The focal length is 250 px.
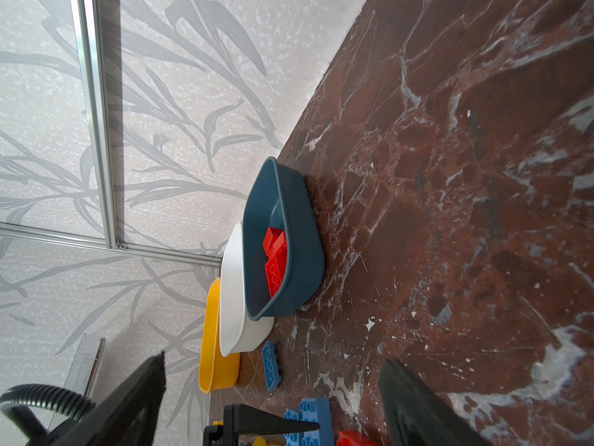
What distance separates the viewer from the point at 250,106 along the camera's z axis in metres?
0.537

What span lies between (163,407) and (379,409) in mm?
780

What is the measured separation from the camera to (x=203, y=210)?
2.574ft

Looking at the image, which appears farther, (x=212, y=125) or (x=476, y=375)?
(x=212, y=125)

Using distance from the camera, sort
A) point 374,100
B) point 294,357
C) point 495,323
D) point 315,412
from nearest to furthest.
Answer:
point 495,323 < point 315,412 < point 374,100 < point 294,357

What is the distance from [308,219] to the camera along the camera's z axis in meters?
0.367

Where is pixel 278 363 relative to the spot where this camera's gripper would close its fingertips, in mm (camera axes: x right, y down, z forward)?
(-19, 166, 319)

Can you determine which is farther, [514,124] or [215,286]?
[215,286]

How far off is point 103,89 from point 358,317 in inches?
22.21

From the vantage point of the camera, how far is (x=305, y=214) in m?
0.370

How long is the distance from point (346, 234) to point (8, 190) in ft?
3.017

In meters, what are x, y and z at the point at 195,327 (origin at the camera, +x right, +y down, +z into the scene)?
(-0.372, 0.358, 0.877)

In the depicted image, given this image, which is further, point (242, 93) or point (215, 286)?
point (215, 286)

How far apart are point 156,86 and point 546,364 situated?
62.2 centimetres

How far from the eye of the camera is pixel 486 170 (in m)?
0.202

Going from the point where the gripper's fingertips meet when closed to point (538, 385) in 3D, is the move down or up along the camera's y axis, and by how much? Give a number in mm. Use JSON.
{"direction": "down", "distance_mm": 34}

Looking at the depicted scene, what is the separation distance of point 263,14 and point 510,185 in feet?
1.405

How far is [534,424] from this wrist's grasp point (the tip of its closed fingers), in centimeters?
16.4

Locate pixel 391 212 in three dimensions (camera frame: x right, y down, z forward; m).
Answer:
(0.095, -0.010, 0.270)

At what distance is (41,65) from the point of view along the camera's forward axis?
414 mm

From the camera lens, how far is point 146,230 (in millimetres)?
833

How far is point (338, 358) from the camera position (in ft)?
0.970

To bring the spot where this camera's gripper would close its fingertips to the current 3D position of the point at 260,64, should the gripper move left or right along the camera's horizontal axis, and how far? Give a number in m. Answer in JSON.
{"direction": "left", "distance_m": 0.060}

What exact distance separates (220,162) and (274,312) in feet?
1.406

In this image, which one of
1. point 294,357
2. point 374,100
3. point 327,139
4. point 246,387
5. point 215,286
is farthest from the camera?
point 215,286

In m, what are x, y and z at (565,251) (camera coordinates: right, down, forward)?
(0.149, 0.015, 0.159)

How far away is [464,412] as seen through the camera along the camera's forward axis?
18.3 cm
